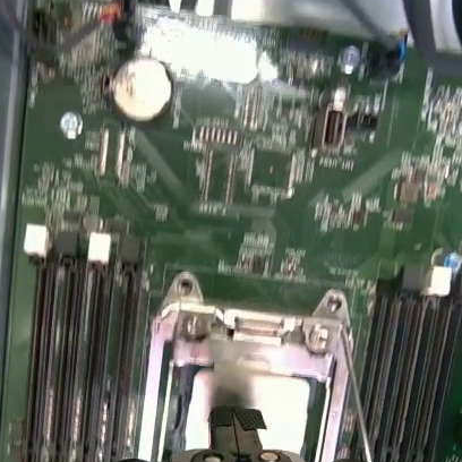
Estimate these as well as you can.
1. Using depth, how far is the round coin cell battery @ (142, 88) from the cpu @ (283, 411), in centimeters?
The Euclidean distance from the round coin cell battery @ (142, 88) to the cpu @ (283, 411) measures 12.6 centimeters.
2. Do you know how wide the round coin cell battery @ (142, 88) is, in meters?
Width-wise, the round coin cell battery @ (142, 88) comes in at 0.022 meters.
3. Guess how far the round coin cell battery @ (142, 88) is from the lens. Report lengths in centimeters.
From the lens, the round coin cell battery @ (142, 88) is about 15.3 centimeters away.
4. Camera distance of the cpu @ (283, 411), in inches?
The cpu @ (283, 411) appears at a camera distance of 6.5 inches.
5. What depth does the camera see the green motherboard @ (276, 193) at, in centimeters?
The range from the camera to the green motherboard @ (276, 193) is 16.5 centimeters.
